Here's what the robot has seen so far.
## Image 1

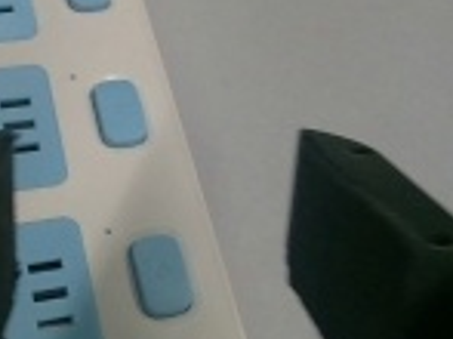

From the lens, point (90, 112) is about 16.3 cm away.
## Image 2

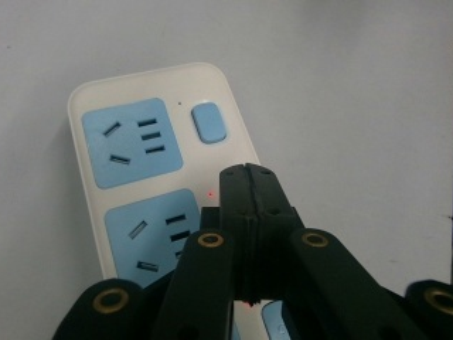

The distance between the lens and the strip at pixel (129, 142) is 12.3 cm.
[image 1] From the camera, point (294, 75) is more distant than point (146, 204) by 6.6 cm.
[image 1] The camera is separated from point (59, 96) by 16.2 cm.
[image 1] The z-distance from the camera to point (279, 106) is 21.6 cm.
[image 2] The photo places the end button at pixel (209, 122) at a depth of 13.1 cm.
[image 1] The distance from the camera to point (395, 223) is 8.0 cm.
